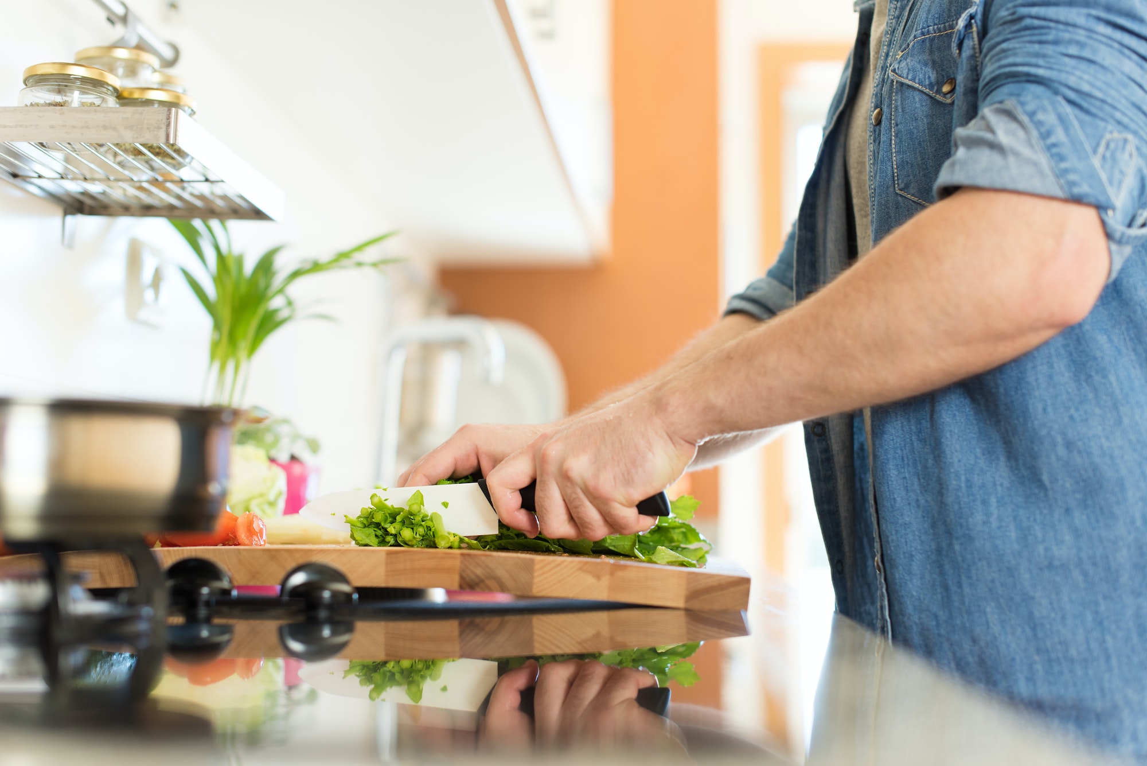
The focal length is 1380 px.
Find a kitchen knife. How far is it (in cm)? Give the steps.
Pixel: (443, 500)
Endpoints: (301, 510), (666, 504)
Size in the image = √((666 - 301)² + (510 - 504)²) = 365 px
Physical size ≈ 30.8 cm
Depth = focal length × physical size / size in the image = 1380 × 30.8 / 365 = 116.4 cm
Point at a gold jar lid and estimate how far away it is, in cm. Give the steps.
Pixel: (71, 71)
Endpoints: (25, 69), (118, 78)
Size in the image = √((118 - 25)² + (78 - 69)²) = 93 px
Physical size ≈ 7.5 cm
Depth = focal length × physical size / size in the image = 1380 × 7.5 / 93 = 111.3 cm
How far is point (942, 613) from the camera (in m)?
1.049
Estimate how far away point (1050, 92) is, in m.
0.943
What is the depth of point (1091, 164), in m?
0.921
